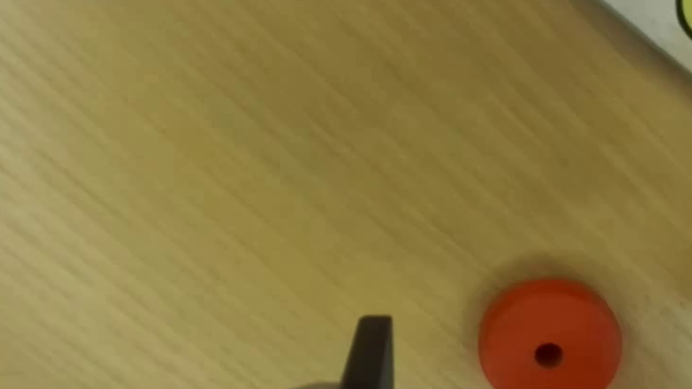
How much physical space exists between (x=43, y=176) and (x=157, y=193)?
29 mm

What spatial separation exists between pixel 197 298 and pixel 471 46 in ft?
0.319

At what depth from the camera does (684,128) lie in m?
0.159

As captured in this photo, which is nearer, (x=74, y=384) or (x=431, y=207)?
(x=431, y=207)

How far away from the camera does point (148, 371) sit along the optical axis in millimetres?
201

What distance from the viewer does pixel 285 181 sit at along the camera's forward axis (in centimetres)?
18.0

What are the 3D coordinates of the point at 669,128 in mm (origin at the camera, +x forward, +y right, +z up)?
(159, 77, 16)

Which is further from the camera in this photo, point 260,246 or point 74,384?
point 74,384

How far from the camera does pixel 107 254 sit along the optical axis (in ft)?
0.634

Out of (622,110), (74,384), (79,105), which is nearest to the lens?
(622,110)

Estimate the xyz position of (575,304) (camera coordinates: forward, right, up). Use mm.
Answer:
(165, 57, -27)

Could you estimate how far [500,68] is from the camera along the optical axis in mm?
163

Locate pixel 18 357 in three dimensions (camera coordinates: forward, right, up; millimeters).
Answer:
(206, -90, -46)

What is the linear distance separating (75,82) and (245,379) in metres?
0.087

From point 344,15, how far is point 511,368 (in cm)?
9.6

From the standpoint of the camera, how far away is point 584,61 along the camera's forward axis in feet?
0.521

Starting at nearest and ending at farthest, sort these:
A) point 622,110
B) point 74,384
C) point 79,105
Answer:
point 622,110, point 79,105, point 74,384

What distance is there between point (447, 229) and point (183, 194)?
0.067 m

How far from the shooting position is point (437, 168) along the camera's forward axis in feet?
0.563

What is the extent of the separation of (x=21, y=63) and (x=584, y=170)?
13.8cm

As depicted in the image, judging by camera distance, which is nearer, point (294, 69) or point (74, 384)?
point (294, 69)

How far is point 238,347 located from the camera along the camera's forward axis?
19.4 cm

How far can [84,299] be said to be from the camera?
19.8 centimetres
